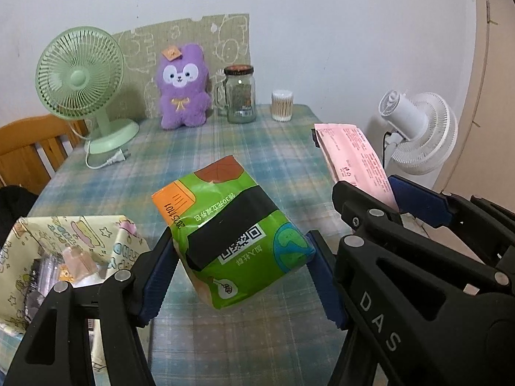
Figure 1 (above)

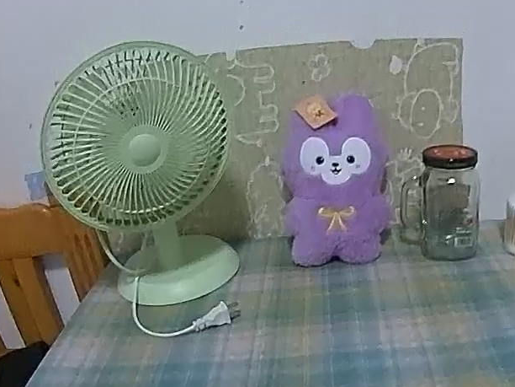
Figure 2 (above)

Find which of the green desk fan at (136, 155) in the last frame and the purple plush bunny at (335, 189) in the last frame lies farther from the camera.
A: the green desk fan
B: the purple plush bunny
B

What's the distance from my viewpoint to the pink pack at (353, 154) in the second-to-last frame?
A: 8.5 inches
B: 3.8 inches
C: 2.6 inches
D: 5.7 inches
D

